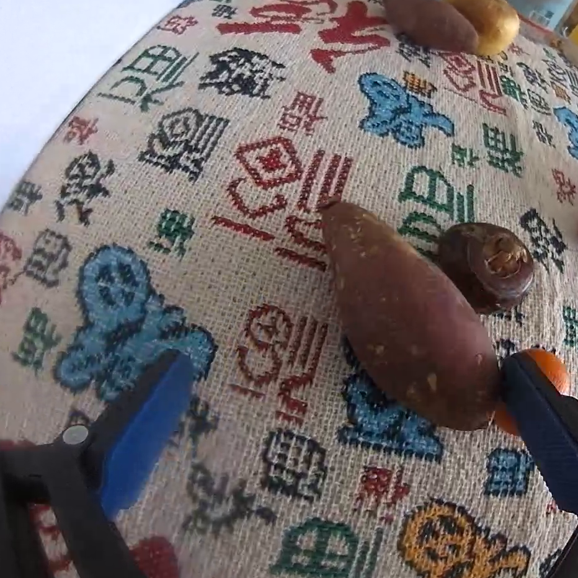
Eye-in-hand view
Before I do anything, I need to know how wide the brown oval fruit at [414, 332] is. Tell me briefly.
The breadth of the brown oval fruit at [414, 332] is about 3.7 centimetres.
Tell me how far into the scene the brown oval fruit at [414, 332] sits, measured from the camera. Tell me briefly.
The brown oval fruit at [414, 332] has a depth from the camera of 10.8 centimetres.
